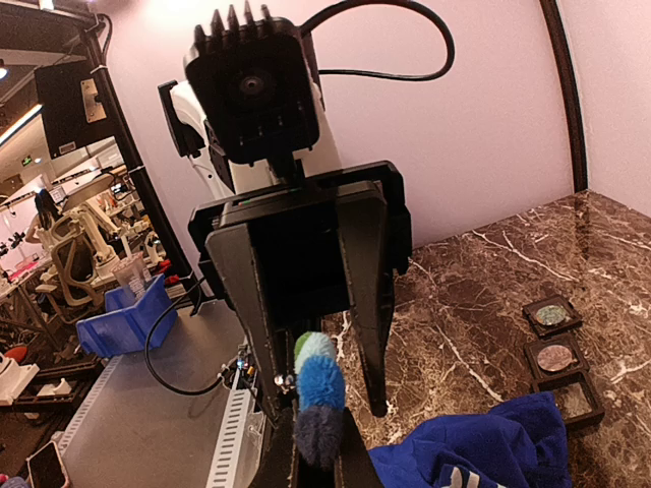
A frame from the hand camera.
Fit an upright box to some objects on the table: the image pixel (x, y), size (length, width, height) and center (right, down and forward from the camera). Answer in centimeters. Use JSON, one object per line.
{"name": "black square compact case", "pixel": [559, 354], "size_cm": [7.8, 5.4, 1.8], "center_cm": [28.5, 13.7, 34.6]}
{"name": "black square compact case", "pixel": [553, 315], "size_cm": [7.2, 6.5, 1.7], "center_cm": [31.5, 10.0, 40.7]}

